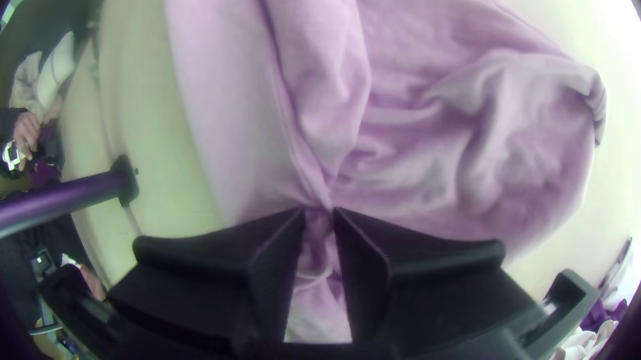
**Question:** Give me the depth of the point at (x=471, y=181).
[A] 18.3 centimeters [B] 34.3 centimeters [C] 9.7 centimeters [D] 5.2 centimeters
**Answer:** C

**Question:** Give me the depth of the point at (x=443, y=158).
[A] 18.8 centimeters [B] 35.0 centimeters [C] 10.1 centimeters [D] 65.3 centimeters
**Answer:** C

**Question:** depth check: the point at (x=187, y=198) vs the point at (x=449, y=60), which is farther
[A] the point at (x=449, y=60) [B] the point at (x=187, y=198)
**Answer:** B

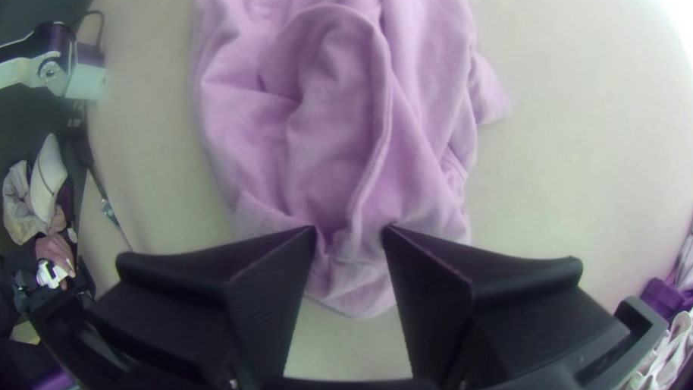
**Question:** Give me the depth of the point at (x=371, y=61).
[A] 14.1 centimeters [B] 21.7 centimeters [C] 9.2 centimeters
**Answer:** C

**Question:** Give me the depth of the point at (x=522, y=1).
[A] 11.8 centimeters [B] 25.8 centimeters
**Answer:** A

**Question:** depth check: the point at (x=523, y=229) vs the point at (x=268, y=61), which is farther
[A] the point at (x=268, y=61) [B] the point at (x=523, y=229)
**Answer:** B

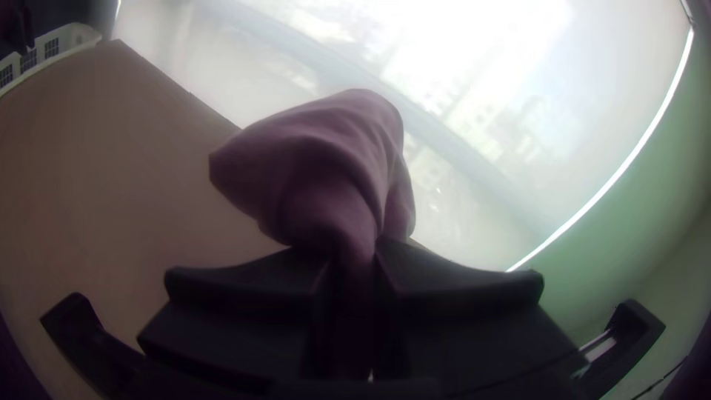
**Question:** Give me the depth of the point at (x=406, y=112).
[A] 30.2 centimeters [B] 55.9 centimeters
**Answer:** B

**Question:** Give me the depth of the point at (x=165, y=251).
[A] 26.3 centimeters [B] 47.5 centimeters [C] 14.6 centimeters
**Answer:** A

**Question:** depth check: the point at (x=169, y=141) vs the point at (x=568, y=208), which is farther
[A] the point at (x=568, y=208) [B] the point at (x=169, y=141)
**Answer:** A

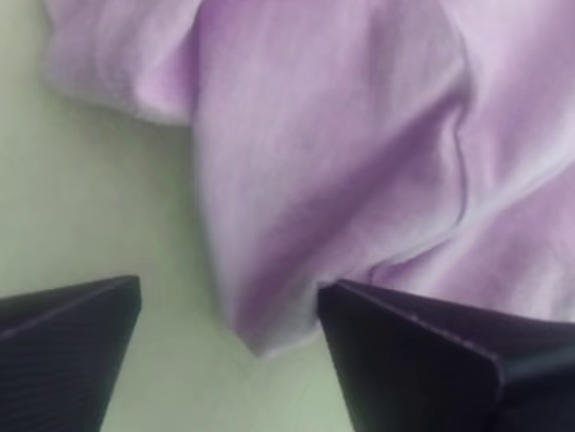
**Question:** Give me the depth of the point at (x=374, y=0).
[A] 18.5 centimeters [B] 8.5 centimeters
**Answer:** B

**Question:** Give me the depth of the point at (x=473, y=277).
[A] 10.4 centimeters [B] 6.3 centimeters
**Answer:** A

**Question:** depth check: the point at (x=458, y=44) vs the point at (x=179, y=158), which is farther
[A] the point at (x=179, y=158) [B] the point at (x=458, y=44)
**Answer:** A

